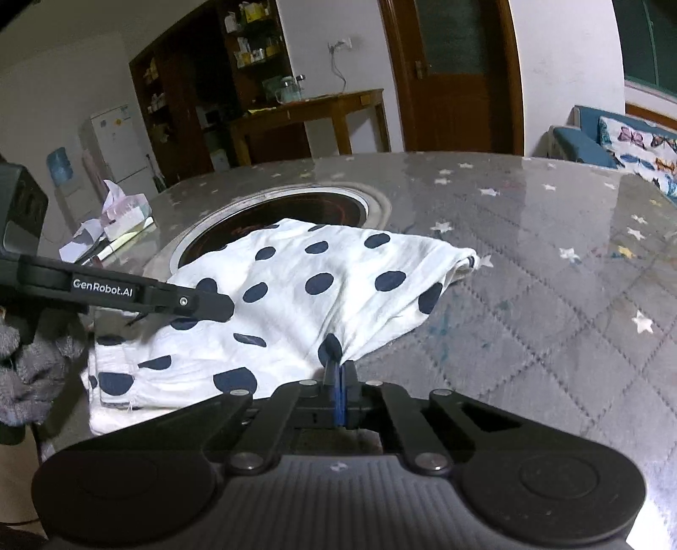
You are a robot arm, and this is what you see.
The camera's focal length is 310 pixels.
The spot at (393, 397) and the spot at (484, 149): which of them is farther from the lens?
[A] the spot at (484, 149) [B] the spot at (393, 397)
A
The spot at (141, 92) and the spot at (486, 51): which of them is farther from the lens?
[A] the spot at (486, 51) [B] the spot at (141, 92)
B
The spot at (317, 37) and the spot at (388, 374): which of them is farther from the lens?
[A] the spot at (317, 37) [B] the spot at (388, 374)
A
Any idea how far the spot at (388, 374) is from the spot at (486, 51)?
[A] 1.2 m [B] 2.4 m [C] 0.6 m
B
